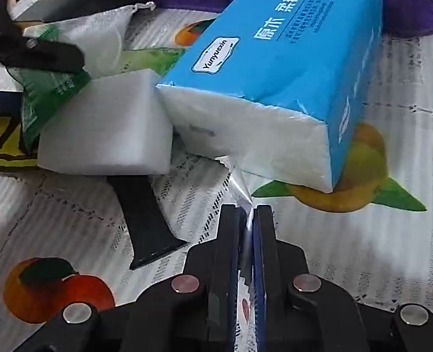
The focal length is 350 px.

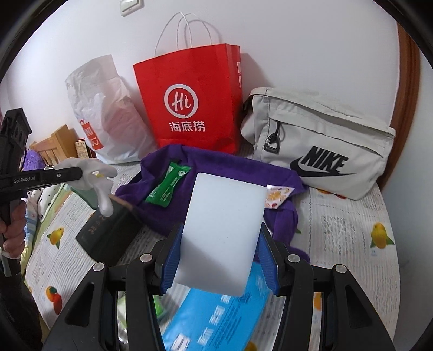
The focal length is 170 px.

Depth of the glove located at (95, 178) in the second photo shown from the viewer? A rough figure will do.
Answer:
7 inches.
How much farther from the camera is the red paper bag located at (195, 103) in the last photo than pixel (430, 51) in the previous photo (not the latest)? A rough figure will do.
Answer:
5 inches.
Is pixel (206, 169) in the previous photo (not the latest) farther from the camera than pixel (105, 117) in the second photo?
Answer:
No.
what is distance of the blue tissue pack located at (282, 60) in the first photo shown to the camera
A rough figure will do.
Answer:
6 inches.
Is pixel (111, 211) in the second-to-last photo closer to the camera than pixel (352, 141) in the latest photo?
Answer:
Yes.
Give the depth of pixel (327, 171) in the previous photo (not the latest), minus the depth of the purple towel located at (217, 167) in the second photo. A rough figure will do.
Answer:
-9 inches.
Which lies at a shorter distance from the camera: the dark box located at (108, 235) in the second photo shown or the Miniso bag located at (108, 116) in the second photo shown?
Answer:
The dark box.
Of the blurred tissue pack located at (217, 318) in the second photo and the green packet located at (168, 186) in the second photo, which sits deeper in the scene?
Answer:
The green packet.
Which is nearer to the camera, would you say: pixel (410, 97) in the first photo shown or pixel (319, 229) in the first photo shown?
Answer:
Pixel (319, 229) in the first photo shown.
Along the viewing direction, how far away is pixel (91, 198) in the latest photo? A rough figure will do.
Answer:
8 inches.
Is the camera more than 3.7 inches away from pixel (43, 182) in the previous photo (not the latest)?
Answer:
Yes.
